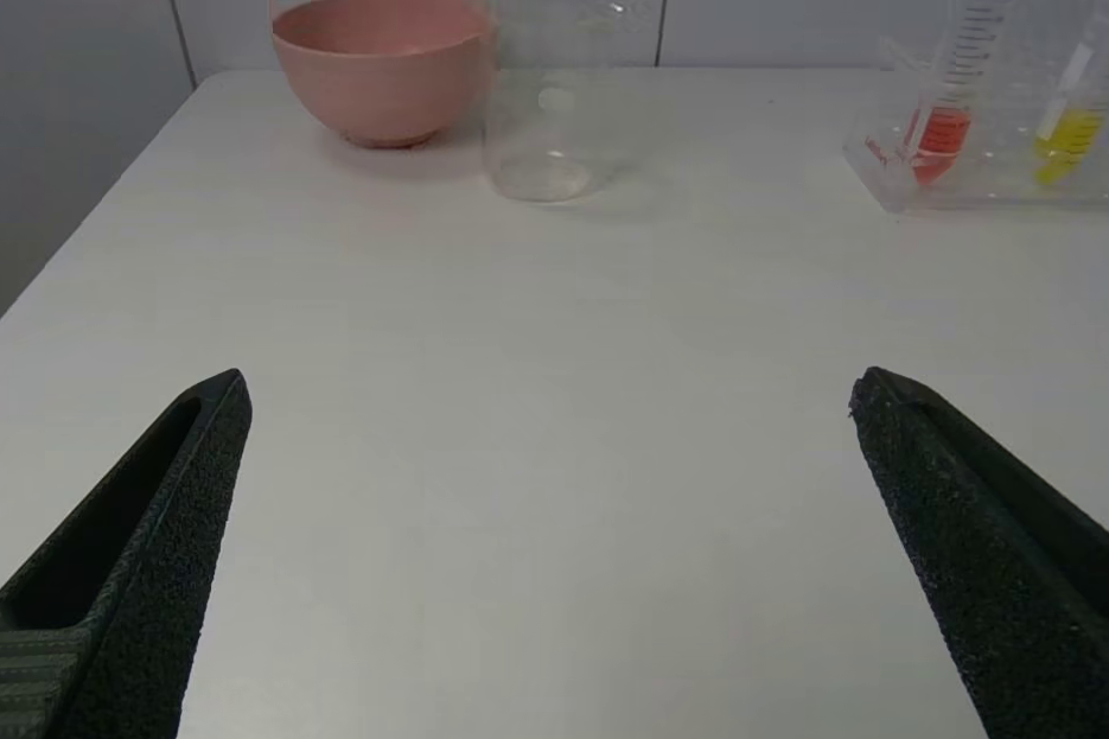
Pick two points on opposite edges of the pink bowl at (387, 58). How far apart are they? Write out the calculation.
Physical span ≈ 13.3 cm
Opposite edges: (285, 71), (490, 71)
Span in the image = 490 - 285 = 205 px
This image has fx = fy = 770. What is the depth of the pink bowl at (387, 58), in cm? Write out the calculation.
Depth = focal length · physical span / span in the image = 770 · 13.3 / 205 = 50.0 cm
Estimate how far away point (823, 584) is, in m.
0.269
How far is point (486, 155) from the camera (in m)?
0.508
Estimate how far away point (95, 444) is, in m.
0.329
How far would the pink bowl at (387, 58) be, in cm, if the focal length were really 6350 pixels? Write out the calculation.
Depth = focal length · physical span / span in the image = 6350 · 13.3 / 205 = 412.0 cm
